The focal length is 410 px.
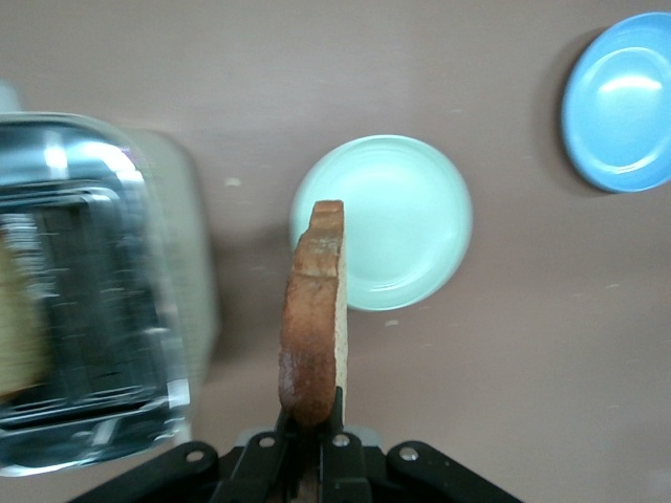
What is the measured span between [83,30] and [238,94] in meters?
0.157

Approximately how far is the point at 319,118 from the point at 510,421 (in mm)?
484

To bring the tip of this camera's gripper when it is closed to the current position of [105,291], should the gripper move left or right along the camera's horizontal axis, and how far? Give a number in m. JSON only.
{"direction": "left", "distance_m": 0.158}

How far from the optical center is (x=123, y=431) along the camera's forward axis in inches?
11.85

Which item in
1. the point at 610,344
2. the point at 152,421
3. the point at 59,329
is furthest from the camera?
the point at 610,344

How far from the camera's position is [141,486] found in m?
0.096

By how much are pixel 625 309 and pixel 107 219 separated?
63.1 centimetres

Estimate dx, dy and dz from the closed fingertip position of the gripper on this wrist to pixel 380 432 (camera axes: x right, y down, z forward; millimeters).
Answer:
(66, 175, 379)

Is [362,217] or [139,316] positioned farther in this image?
[362,217]

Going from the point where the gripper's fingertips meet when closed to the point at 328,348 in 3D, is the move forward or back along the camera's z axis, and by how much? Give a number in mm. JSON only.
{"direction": "back", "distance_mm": 42}

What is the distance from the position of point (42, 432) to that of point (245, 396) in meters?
0.240

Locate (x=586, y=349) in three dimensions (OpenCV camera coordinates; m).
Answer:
(0.347, 0.131, 0.564)

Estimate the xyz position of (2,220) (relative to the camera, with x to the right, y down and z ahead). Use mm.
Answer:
(-214, -23, 257)

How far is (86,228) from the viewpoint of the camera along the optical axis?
0.906ft

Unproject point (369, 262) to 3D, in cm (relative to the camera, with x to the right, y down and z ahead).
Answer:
(3.6, 0.8, 48.1)

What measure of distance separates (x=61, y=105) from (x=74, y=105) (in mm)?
13

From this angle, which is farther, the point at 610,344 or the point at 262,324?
the point at 610,344

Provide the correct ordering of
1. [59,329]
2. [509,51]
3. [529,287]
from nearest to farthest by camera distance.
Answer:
1. [59,329]
2. [509,51]
3. [529,287]

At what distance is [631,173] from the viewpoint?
1.646ft

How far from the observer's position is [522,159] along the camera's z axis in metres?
0.489

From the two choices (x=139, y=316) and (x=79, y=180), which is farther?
(x=139, y=316)

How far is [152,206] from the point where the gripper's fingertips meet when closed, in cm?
18.4

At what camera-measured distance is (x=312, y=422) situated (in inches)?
5.08

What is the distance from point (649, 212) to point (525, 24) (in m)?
0.294

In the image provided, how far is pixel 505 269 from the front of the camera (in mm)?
518

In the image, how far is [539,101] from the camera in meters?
0.477

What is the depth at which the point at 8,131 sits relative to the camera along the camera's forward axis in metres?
0.248
